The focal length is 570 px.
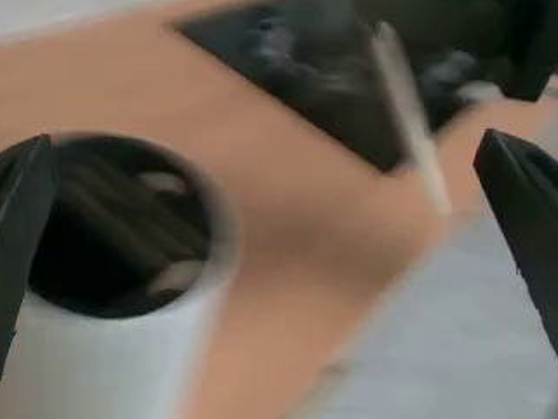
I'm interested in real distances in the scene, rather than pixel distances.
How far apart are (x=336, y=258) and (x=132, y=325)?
39.6 cm

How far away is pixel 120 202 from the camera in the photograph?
31.9cm

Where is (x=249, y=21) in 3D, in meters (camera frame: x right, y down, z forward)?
(-0.055, -0.342, 1.009)

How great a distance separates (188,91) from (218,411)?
474 mm

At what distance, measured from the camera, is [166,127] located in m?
0.72

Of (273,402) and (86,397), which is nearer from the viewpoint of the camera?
(86,397)

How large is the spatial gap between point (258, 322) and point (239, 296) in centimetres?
3.3

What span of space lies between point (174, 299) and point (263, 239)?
34.4 cm

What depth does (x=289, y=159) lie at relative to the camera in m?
0.75

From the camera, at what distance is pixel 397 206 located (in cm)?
76.1

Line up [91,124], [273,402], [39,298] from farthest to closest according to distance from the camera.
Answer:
[91,124] → [273,402] → [39,298]

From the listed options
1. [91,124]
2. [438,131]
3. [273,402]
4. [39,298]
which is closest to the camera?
[39,298]

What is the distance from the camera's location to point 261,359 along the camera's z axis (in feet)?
1.71

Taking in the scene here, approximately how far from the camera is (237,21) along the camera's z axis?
3.263 feet

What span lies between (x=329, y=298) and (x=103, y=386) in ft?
1.08

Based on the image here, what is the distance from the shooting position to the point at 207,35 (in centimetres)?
93.1

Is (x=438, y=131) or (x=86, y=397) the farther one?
(x=438, y=131)

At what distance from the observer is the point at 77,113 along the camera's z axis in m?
0.68

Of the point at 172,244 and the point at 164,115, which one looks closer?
the point at 172,244

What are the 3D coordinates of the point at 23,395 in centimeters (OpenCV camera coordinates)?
(-14.7, 10.7, 31.8)

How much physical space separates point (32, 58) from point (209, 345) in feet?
1.59

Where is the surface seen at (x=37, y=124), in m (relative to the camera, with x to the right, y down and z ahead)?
(-0.281, -0.099, 0.631)

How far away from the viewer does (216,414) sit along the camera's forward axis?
468mm
